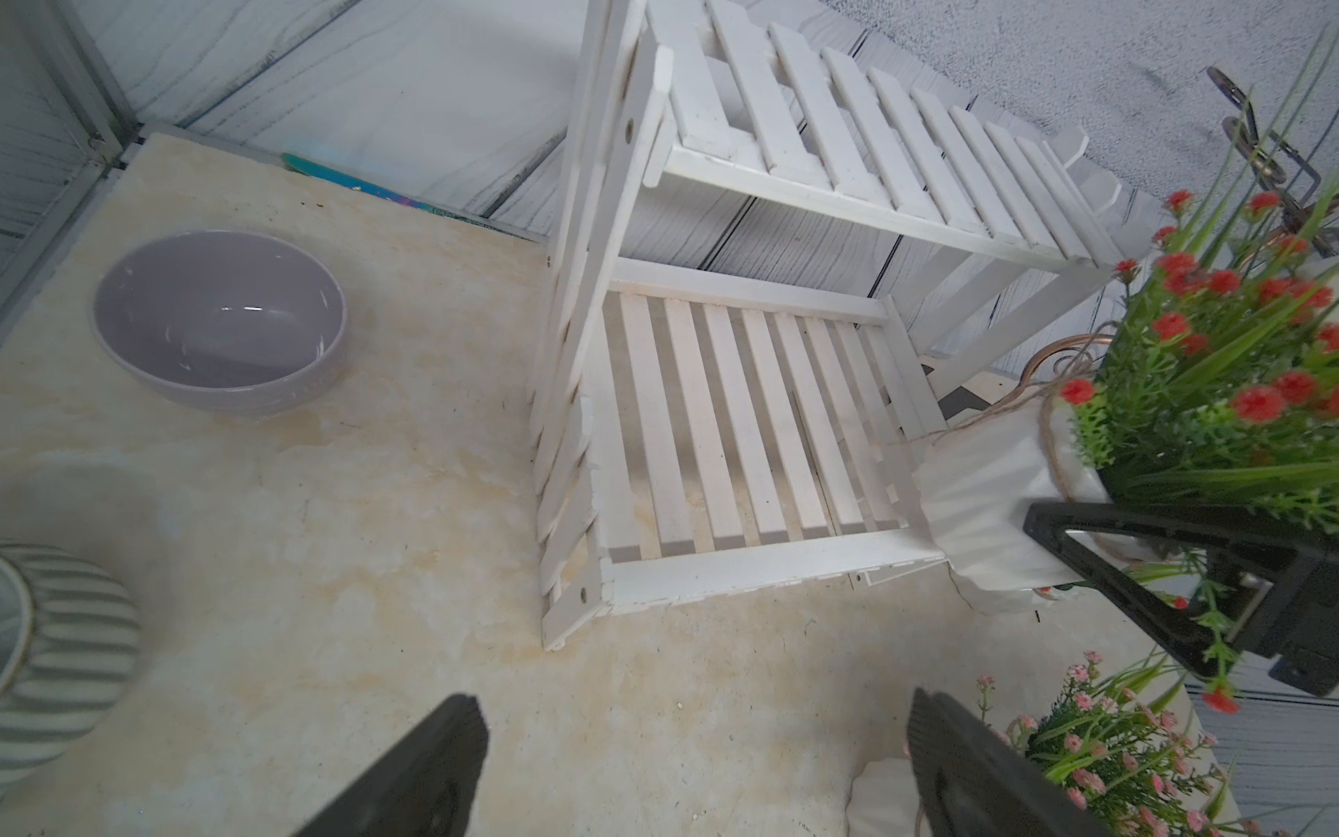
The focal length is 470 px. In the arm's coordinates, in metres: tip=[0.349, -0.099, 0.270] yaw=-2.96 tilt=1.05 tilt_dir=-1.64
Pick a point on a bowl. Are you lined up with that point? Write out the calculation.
Bowl: at (220, 315)
Where the gripper would land, going straight down: (525, 726)
Gap right in the picture ≈ -0.234 m
Gap up in the picture ≈ 0.221 m
Picture right, in the arm's axes = (cos(yaw), sin(yaw)) = (cos(-2.96), sin(-2.96)) = (-0.984, -0.181)
Picture up, in the arm's axes = (-sin(yaw), cos(yaw)) = (0.181, -0.984)
Move = gap right * picture right + gap up * picture up = -0.234 * (-0.984, -0.181) + 0.221 * (0.181, -0.984) = (0.270, -0.175) m
New position = tip + move = (0.349, -0.099) + (0.270, -0.175) = (0.619, -0.274) m
Distance to move = sqrt(0.270^2 + (-0.175)^2) = 0.322 m
Lined up (within 0.02 m)? 0.322 >= 0.02, so no
